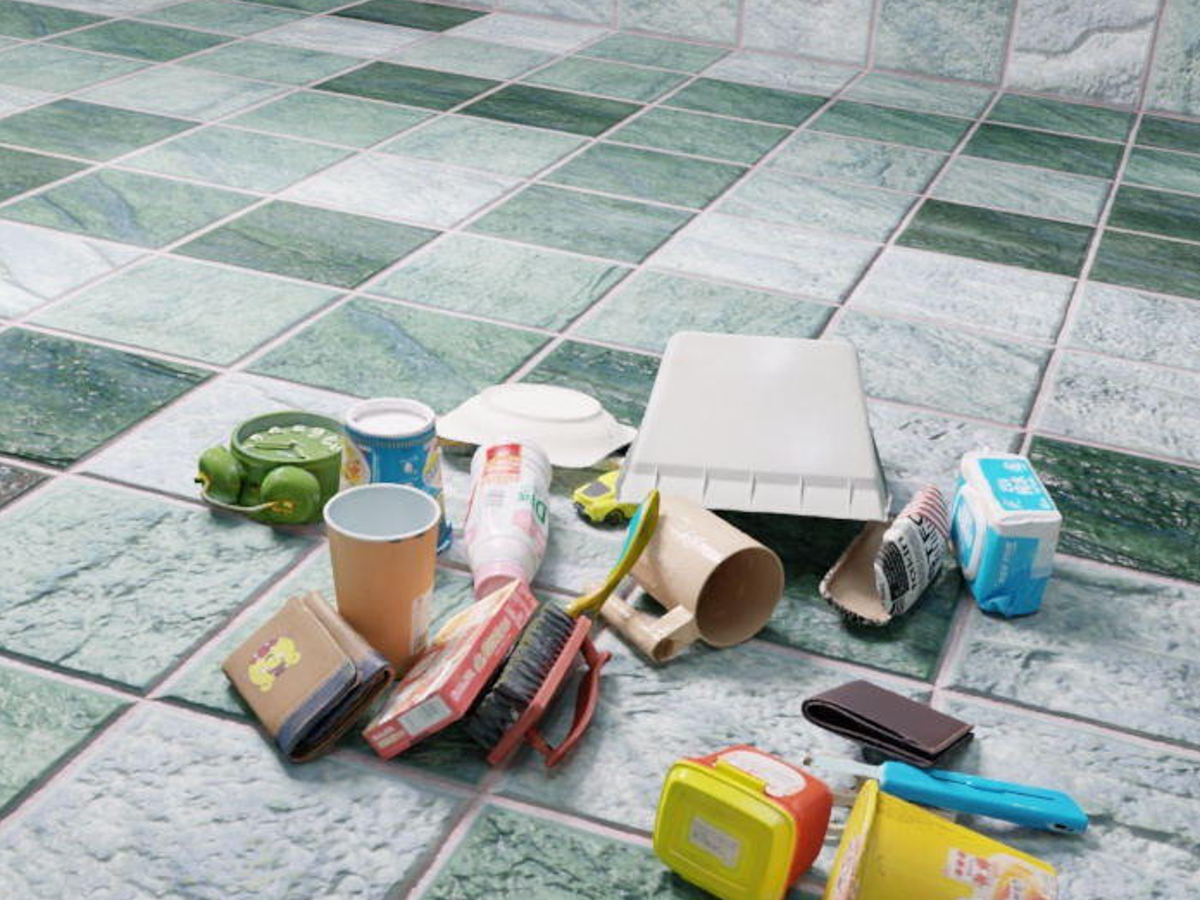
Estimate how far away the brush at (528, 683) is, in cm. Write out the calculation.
Opposite edges: (588, 617), (493, 765)
Actual span across the line of sight ≈ 12.1 cm
Apparent span = √((588 - 493)² + (765 - 617)²) = 176 px
Focal length ≈ 1580 px
Distance from the camera = focal length · actual span / apparent span = 1580 · 12.1 / 176 = 108.6 cm
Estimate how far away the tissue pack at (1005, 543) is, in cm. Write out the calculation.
Opposite edges: (1006, 453), (1007, 617)
Actual span across the line of sight ≈ 13.4 cm
Apparent span = √((1007 - 1006)² + (617 - 453)²) = 164 px
Distance from the camera = focal length · actual span / apparent span = 1580 · 13.4 / 164 = 129.1 cm
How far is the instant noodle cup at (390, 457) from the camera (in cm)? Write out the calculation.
Opposite edges: (418, 401), (438, 550)
Actual span across the line of sight ≈ 12.0 cm
Apparent span = √((438 - 418)² + (550 - 401)²) = 150 px
Distance from the camera = focal length · actual span / apparent span = 1580 · 12.0 / 150 = 126.4 cm
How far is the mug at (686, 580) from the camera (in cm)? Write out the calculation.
Opposite edges: (731, 524), (654, 662)
Actual span across the line of sight ≈ 11.9 cm
Apparent span = √((731 - 654)² + (662 - 524)²) = 158 px
Distance from the camera = focal length · actual span / apparent span = 1580 · 11.9 / 158 = 119.0 cm
